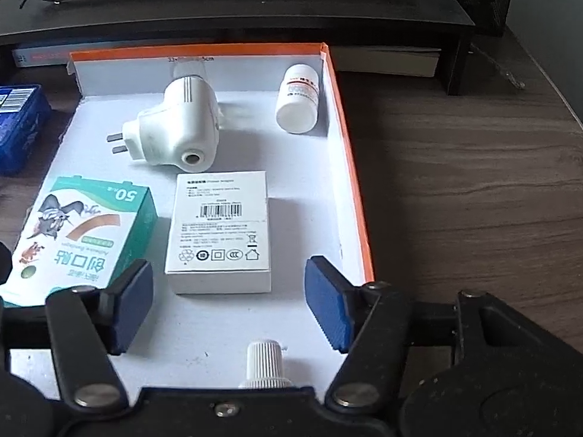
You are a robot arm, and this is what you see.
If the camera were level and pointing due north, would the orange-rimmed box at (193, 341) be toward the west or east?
West.

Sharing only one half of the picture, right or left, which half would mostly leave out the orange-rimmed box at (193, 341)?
Right.

